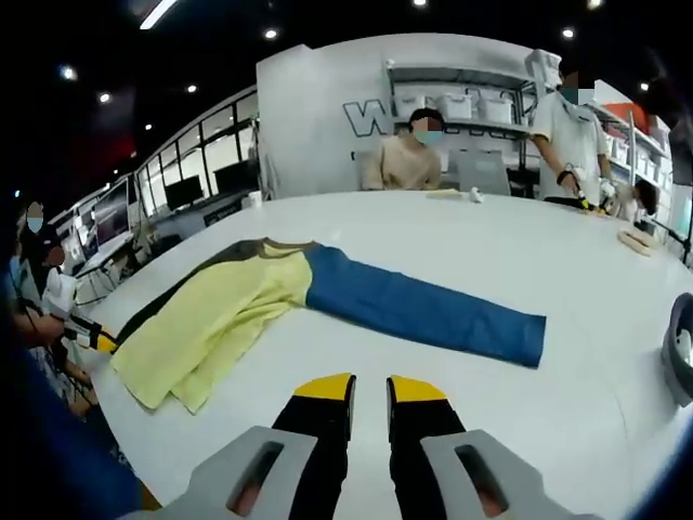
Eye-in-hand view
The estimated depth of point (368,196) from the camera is 0.975 meters.
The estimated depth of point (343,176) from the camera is 2.621 meters.
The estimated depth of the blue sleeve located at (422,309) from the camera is 0.280 meters.
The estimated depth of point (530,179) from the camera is 1.636 meters.
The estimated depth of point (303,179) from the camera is 2.638 meters.
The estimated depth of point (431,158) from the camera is 1.335 meters.
